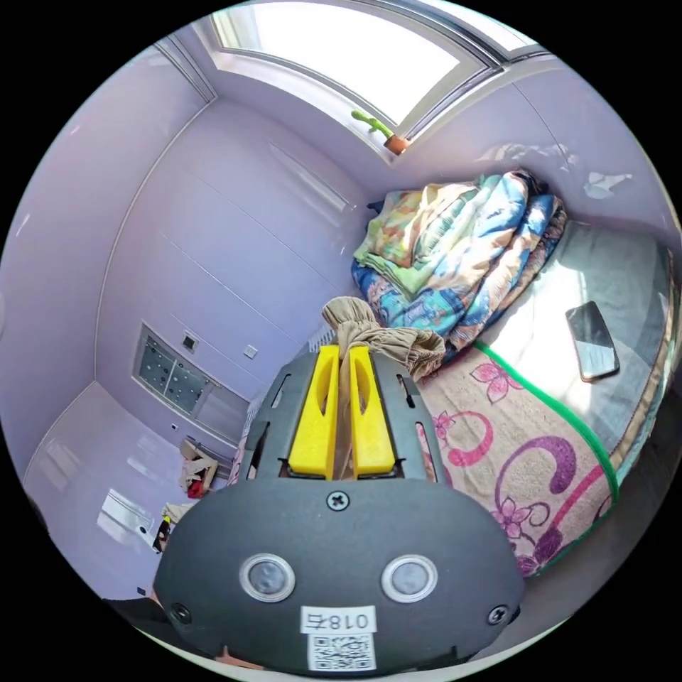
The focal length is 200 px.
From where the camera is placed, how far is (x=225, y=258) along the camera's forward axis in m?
1.179

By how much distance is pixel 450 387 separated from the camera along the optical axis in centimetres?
38.8

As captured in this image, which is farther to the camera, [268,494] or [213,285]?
[213,285]

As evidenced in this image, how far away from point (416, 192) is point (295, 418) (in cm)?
96.2

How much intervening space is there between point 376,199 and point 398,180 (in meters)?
0.345

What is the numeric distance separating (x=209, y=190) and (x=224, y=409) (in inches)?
73.93

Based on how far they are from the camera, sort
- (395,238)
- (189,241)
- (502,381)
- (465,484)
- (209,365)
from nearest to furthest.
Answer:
(465,484) < (502,381) < (395,238) < (189,241) < (209,365)

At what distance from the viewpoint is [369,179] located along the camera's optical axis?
0.946m

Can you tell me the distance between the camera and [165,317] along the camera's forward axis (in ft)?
4.128

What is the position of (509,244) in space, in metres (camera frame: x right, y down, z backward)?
(0.360, -0.221, -0.312)

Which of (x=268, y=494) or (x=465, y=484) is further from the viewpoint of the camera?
(x=465, y=484)

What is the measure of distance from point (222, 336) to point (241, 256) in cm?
62.9

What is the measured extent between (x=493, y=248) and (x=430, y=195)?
415 millimetres

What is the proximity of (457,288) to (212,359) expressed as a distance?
5.734ft

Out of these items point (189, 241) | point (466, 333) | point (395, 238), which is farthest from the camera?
point (189, 241)

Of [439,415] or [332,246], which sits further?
[332,246]

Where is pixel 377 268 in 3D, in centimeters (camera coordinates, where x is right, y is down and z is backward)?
(13.5, -31.2, -75.4)

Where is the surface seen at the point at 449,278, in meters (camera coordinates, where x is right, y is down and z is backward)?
(0.228, -0.148, -0.383)

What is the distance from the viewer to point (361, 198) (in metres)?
1.144

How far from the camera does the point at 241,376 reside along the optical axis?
1.568 metres

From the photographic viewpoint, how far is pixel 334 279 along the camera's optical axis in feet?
4.445

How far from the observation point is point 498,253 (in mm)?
318

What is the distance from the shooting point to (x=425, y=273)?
466 millimetres
